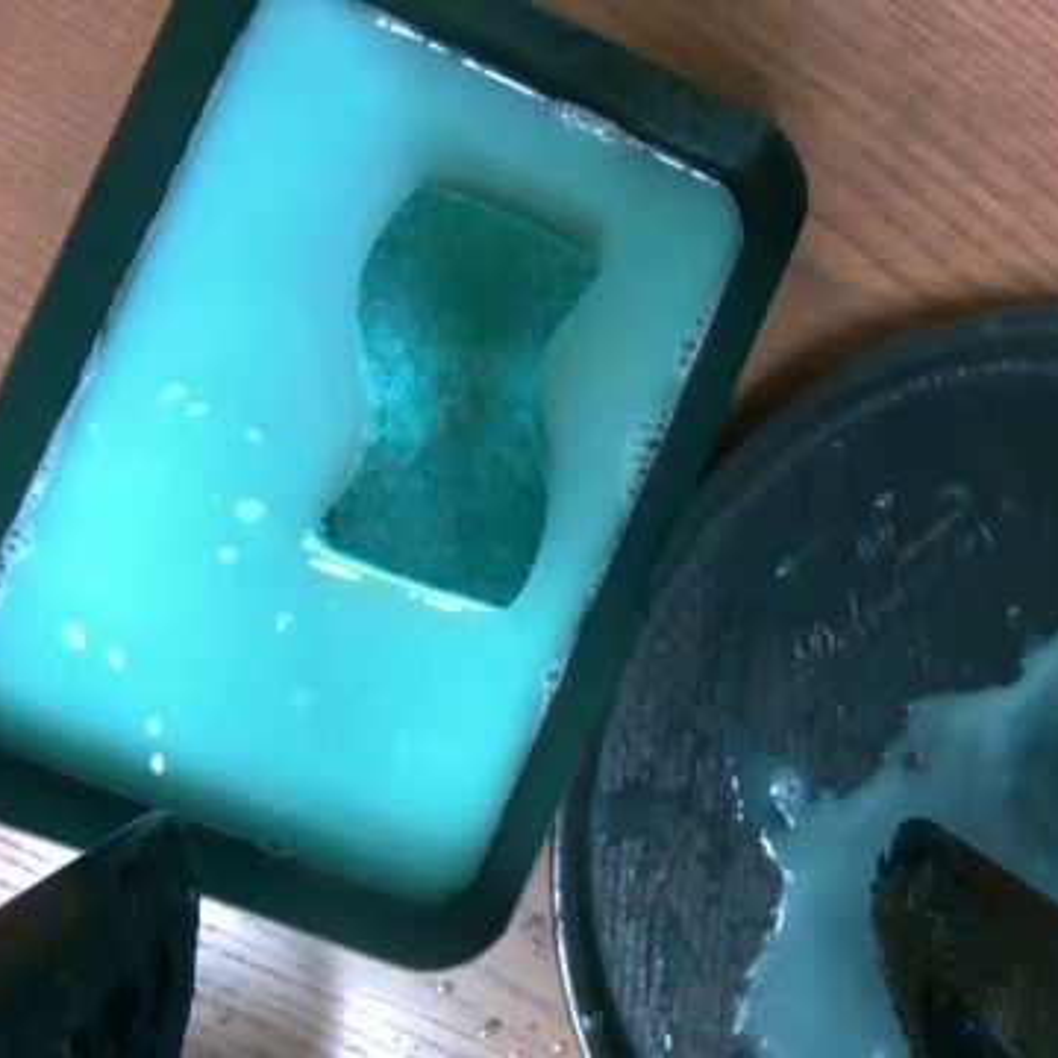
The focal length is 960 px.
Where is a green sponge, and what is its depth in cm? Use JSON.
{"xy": [459, 383], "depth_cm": 28.5}
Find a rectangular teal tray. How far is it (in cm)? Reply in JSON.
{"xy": [151, 636], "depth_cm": 29.2}
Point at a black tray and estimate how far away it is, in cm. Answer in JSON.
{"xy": [974, 780], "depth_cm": 33.8}
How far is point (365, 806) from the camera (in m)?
0.306
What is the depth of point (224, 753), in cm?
29.7
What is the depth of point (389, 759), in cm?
30.6
